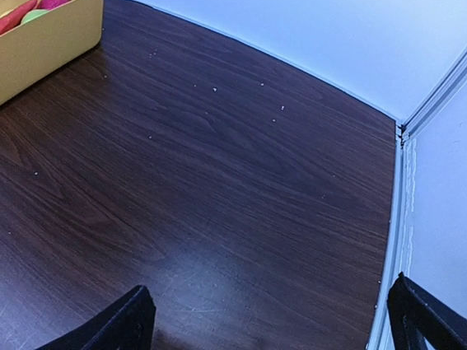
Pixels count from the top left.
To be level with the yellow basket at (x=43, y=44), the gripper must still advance 262 mm.
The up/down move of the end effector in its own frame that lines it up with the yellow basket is 110 mm up.
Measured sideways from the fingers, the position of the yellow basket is 324 mm left.
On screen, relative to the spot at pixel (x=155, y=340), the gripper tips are higher.
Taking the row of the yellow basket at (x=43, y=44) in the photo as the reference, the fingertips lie below it.
